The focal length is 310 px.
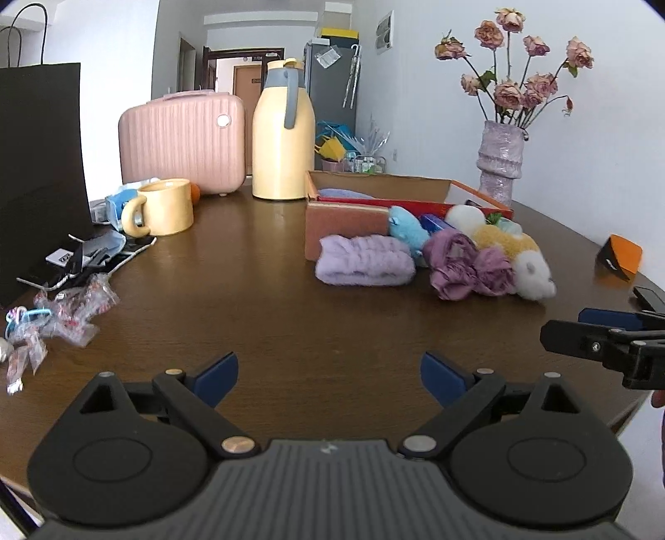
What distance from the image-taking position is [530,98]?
1.795 ft

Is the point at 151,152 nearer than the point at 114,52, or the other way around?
the point at 151,152

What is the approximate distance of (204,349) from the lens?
239mm

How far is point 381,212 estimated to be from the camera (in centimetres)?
36.1

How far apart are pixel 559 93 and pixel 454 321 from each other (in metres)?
0.905

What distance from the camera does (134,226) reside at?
15.91 inches

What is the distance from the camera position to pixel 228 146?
0.607 meters

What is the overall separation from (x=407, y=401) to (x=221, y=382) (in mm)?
140

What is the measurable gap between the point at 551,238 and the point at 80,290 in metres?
0.852

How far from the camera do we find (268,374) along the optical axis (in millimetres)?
222

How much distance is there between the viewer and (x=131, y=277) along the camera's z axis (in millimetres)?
331

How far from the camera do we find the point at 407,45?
1.585m

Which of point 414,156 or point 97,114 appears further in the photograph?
point 97,114

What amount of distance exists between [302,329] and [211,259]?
18.3 centimetres

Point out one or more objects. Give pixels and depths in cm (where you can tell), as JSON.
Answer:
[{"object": "orange cardboard tray", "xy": [474, 195], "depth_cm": 54.8}, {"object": "yellow mug", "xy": [166, 207], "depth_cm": 43.4}, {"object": "yellow jug", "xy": [285, 133], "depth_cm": 57.6}, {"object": "black paper bag", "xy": [40, 165]}, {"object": "lilac fluffy cloth", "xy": [363, 266], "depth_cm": 31.9}, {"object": "blue plush", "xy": [405, 229], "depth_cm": 35.8}]

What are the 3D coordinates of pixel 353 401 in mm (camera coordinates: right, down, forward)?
(16, 85, 203)

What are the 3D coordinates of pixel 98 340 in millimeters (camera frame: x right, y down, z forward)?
(-217, 58, 228)

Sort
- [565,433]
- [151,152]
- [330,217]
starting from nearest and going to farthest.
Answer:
[565,433] < [330,217] < [151,152]
